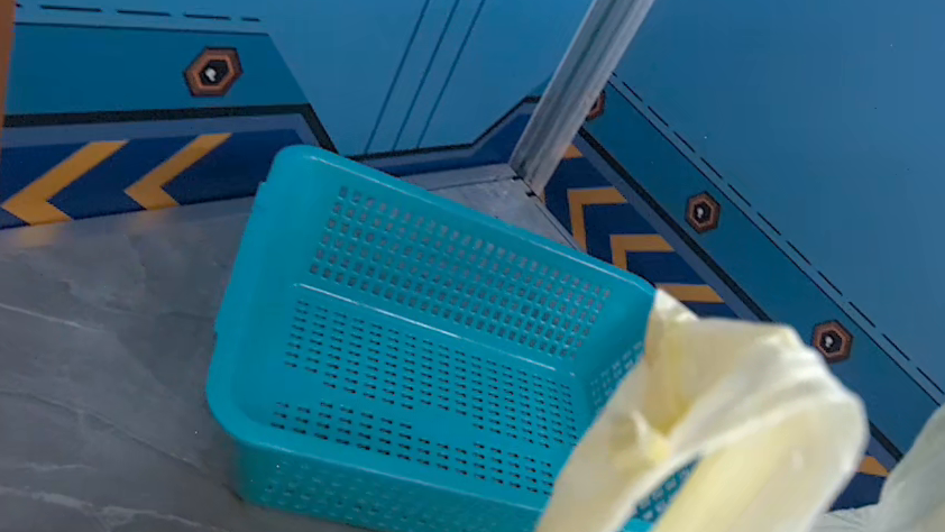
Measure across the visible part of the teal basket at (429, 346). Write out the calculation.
Actual size ≈ 25.4 cm
Edges: (350, 524), (474, 211)
Size in the image = √((474 - 350)² + (524 - 211)²) = 337 px
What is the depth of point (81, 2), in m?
0.474
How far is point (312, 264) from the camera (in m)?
0.614
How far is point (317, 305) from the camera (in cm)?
61.4
